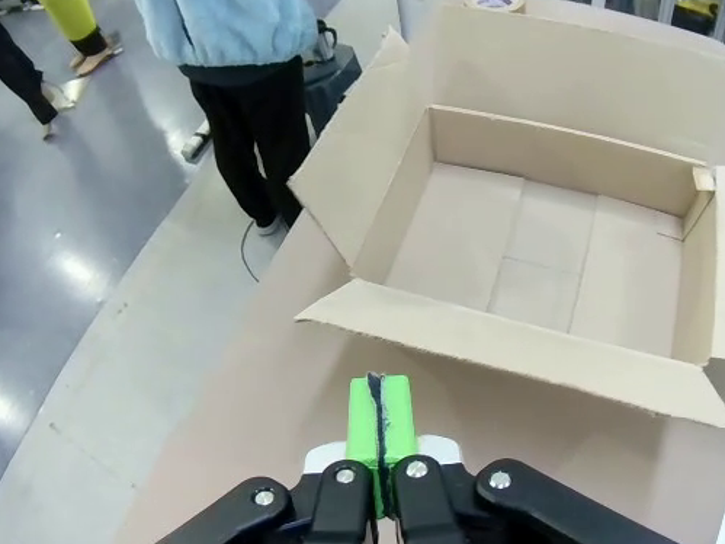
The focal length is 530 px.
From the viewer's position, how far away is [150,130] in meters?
2.24

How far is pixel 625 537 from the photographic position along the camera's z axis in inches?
2.95

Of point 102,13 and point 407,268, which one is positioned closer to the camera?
point 407,268

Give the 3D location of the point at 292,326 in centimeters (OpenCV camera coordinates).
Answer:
(-8.0, 6.3, 60.0)

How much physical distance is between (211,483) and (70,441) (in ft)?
4.26

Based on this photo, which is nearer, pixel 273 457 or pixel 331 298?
pixel 331 298

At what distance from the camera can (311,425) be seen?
53.6 centimetres

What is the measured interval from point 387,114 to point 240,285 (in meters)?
1.27

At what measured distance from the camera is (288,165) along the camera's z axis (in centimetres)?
138.4

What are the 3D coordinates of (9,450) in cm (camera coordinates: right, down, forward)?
(-124.0, 64.0, 149.0)

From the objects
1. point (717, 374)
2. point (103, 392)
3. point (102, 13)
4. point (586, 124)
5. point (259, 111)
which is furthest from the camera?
point (102, 13)

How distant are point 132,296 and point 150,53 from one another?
1.64 meters

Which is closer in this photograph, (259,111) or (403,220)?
(403,220)

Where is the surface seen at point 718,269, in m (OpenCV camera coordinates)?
(0.350, 0.000, 0.434)

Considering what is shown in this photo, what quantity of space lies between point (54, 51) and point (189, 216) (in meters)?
2.15

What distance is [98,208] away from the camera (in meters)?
2.03

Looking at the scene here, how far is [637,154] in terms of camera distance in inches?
21.42

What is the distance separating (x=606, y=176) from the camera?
0.59m

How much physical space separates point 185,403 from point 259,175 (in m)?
0.73

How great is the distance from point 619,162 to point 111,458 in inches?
61.64

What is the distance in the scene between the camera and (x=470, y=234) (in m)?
0.63

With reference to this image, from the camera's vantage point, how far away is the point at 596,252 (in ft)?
1.93

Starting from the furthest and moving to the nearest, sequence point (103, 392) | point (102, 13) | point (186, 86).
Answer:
point (102, 13) > point (186, 86) > point (103, 392)
